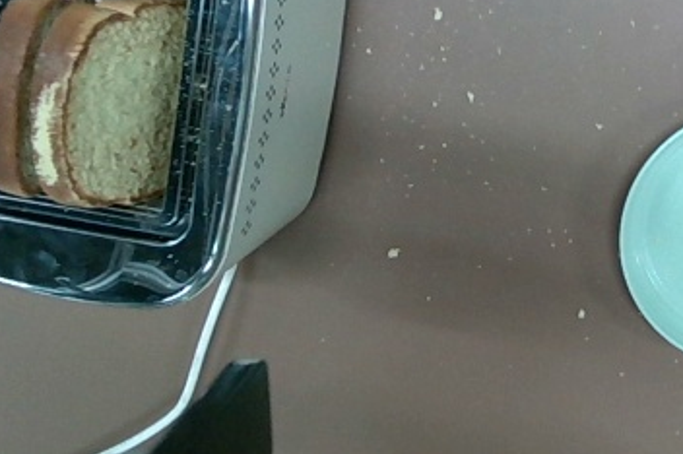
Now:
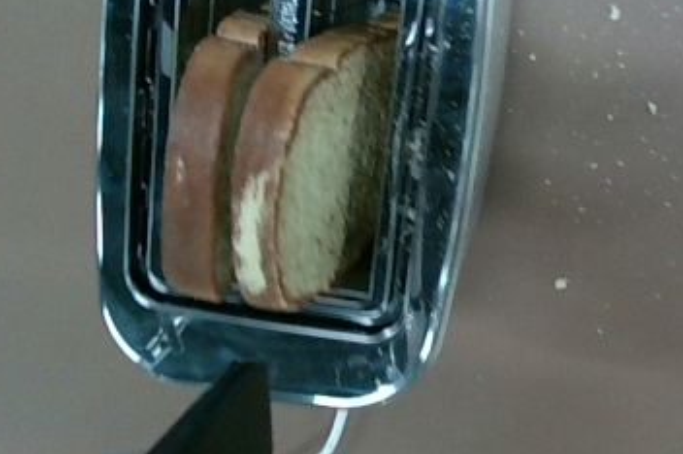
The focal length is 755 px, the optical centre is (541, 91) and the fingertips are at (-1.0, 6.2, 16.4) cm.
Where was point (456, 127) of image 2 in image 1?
[233, 68]
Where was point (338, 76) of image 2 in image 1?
[136, 23]
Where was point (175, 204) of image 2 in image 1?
out of view
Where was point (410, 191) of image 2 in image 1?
[198, 122]
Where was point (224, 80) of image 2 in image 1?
[33, 14]
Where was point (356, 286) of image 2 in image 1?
[156, 204]
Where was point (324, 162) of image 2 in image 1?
[121, 90]
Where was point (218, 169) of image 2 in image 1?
[21, 82]
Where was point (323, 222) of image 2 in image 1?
[122, 141]
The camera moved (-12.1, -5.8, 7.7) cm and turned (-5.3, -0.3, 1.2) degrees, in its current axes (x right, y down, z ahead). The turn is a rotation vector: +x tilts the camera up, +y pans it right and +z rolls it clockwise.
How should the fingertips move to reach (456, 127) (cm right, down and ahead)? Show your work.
Match in image 1: (233, 68)
Lens distortion: small
Without the rotation = (233, 68) rotated by (5.3, 0.3, -1.2) degrees = (234, 4)
Parallax in x = 234 − 456 = -222 px
Pixels from centre = 234 − 541 = -307 px
Depth = (focal length × move right − pixels from centre × move ahead) ÷ parallax = (755 × (-12.1) − (-307) × 7.7) ÷ (-222) = (-9135.5 − (-2363.9)) ÷ (-222) = -6771.6 ÷ (-222) = 30.5 cm
Right of the camera = (x − centre x) × depth ÷ focal length = (456 − 541) × 30.5 ÷ 755 = -3.4 cm
Down from the camera = (y − centre y) × depth ÷ focal length = (127 − 91) × 30.5 ÷ 755 = 1.5 cm
Offset = (right, down, depth) − fingertips = (-3.4, 1.5, 30.5) − (-1.0, 6.2, 16.4) = (-2.4, -4.7, 14.1) cm
Would the fingertips close on that exact spot? no
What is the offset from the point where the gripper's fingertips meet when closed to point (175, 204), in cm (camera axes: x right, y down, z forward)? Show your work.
Match in image 1: out of view, so can't triangulate
Depth ≈ 25.7 cm
Right of the camera ≈ -12.6 cm
Down from the camera ≈ 3.9 cm
Offset = (right, down, depth) − fingertips = (-12.6, 3.9, 25.7) − (-1.0, 6.2, 16.4) = (-11.6, -2.3, 9.3) cm
Would the fingertips close on that exact spot? no
